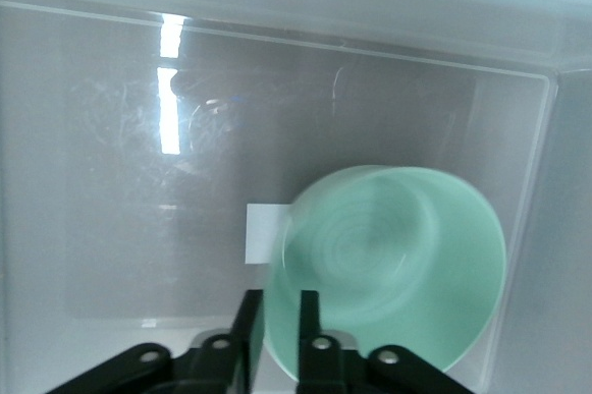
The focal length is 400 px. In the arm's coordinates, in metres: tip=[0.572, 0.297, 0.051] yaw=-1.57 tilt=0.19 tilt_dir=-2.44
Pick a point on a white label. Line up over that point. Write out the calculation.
White label: pixel (265, 233)
Going straight down, the gripper lands at: (276, 261)
Error right in the picture: about -0.005 m
Error up in the picture: about 0.014 m
Picture right, in the arm's axes = (cos(yaw), sin(yaw)) = (cos(-1.57), sin(-1.57)) = (0.001, -1.000)
Picture up, in the arm's axes = (-sin(yaw), cos(yaw)) = (1.000, 0.001)
Move = error right * picture right + error up * picture up = -0.005 * (0.001, -1.000) + 0.014 * (1.000, 0.001) = (0.014, 0.005) m
New position = tip + move = (0.572, 0.297) + (0.014, 0.005) = (0.586, 0.302) m
Distance to move = sqrt(0.014^2 + 0.005^2) = 0.015 m
Lined up before the move (within 0.02 m)? 0.015 < 0.02, so yes
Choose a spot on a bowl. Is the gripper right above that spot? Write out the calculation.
Bowl: pixel (406, 263)
Going straight down, the gripper lands at: (276, 261)
Error right in the picture: about 0.073 m
Error up in the picture: about -0.010 m
Picture right, in the arm's axes = (cos(yaw), sin(yaw)) = (cos(-1.57), sin(-1.57)) = (0.001, -1.000)
Picture up, in the arm's axes = (-sin(yaw), cos(yaw)) = (1.000, 0.001)
Move = error right * picture right + error up * picture up = 0.073 * (0.001, -1.000) + (-0.010) * (1.000, 0.001) = (-0.010, -0.073) m
New position = tip + move = (0.572, 0.297) + (-0.010, -0.073) = (0.562, 0.224) m
Distance to move = sqrt((-0.010)^2 + (-0.073)^2) = 0.074 m
Lined up (within 0.02 m)? 0.074 >= 0.02, so no
